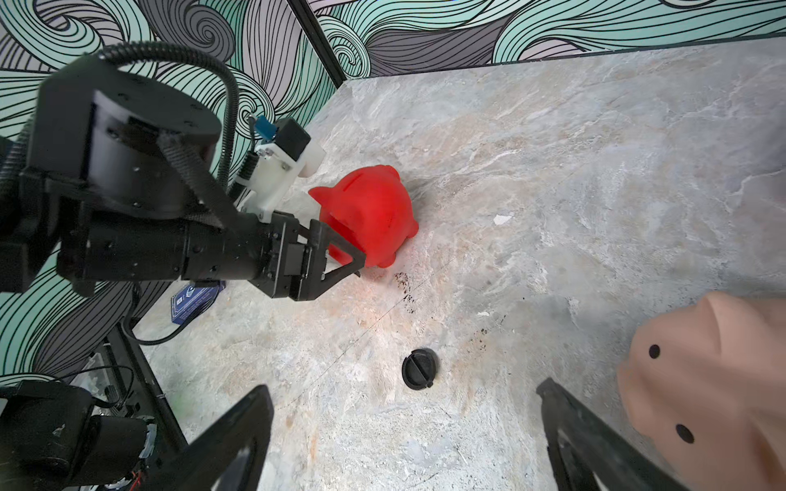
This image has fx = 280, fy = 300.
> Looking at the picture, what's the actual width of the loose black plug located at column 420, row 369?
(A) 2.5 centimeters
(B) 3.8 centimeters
B
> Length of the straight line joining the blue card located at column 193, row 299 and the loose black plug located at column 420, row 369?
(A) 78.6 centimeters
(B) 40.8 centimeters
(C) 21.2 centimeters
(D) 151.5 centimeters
B
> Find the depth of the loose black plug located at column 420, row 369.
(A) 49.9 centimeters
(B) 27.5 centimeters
B
